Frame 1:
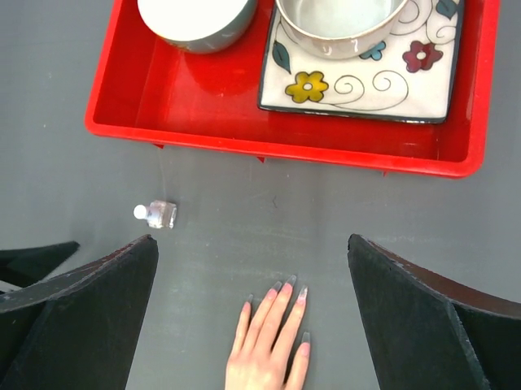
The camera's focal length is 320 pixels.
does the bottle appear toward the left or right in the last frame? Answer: left
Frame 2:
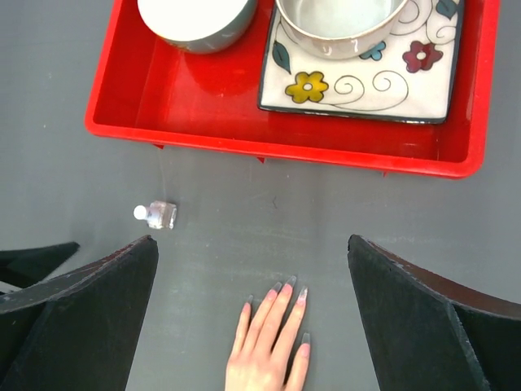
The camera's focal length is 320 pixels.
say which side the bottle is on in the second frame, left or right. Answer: left
